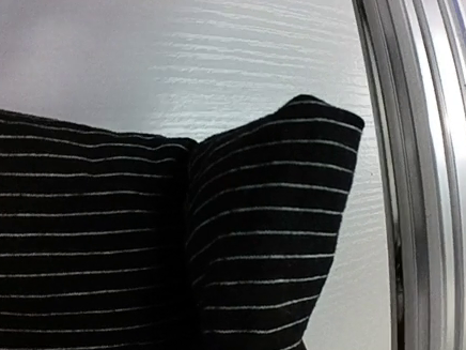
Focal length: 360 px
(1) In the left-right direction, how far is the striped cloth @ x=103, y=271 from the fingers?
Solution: left: 4.1 cm
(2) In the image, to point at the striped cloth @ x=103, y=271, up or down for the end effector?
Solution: up
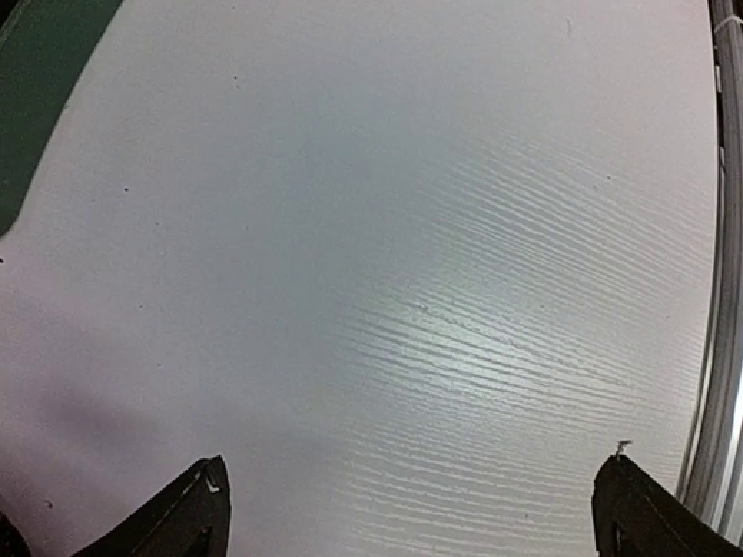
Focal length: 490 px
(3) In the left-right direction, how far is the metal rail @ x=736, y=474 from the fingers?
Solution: right: 21.3 cm
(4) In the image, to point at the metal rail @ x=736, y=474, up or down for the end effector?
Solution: down
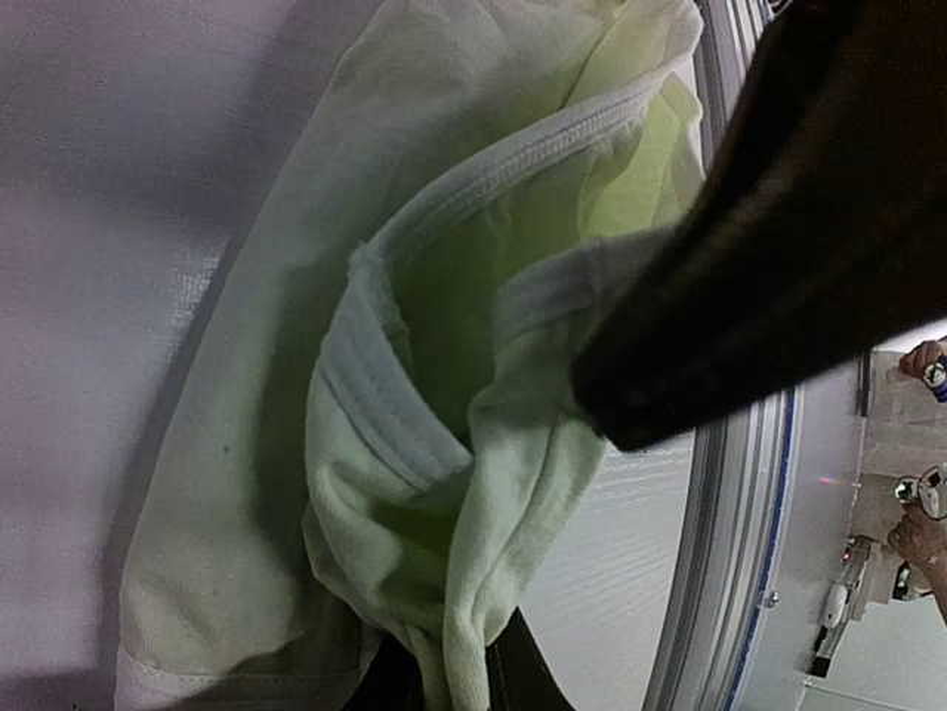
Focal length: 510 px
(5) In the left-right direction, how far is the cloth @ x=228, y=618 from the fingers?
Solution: left: 3.7 cm
